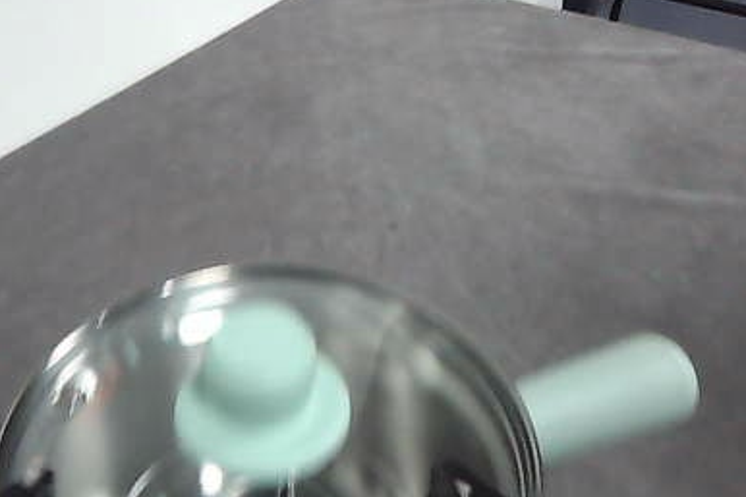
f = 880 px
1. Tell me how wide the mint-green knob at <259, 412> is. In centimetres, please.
4cm
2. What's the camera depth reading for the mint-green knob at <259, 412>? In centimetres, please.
23cm
